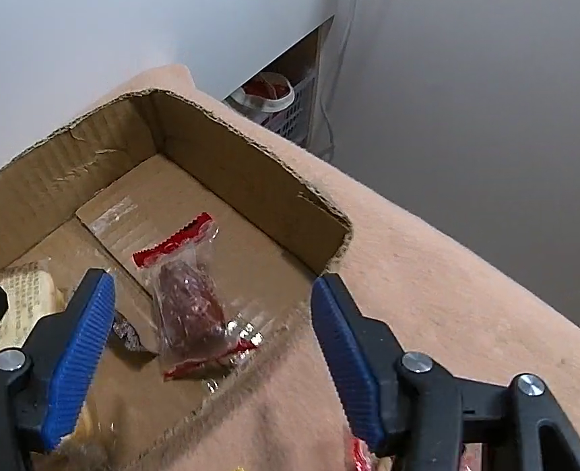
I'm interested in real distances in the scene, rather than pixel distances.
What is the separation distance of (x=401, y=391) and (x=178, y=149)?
236 millimetres

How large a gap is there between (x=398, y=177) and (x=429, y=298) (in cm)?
62.6

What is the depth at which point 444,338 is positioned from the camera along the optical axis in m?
0.234

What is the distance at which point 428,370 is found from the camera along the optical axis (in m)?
0.082

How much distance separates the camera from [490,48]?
0.523m

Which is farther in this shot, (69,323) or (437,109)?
(437,109)

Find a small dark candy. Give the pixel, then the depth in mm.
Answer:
(129,332), 209 mm

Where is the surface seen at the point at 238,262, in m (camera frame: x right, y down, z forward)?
(-0.030, 0.016, 0.246)

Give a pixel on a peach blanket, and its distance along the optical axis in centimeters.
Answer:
[508,356], 22.8 centimeters

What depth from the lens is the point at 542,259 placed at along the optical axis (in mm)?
723

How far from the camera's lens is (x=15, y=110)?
26.6cm

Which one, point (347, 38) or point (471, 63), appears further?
point (347, 38)

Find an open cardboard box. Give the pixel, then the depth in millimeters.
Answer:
[44,167], 219 millimeters

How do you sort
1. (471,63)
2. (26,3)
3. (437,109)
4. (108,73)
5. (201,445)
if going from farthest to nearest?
(437,109) > (471,63) > (108,73) > (26,3) > (201,445)

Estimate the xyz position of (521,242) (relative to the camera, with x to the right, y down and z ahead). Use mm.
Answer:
(462, 29, 733)

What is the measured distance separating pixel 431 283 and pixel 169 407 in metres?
0.169

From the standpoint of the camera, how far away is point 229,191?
0.845 feet

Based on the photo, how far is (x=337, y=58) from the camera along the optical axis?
71.7cm

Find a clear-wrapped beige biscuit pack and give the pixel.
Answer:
(31,302)

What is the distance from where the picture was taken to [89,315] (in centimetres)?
9.1

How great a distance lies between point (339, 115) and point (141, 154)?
2.021 feet
